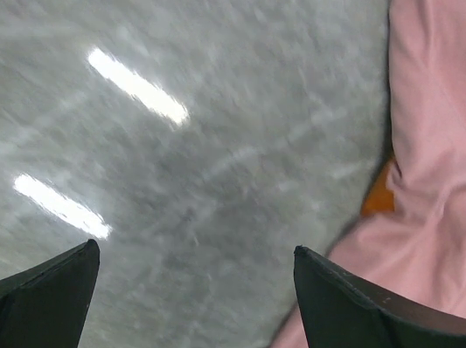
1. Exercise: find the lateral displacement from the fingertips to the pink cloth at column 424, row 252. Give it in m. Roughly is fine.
0.18 meters right
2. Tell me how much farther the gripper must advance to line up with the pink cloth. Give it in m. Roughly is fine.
0.07 meters
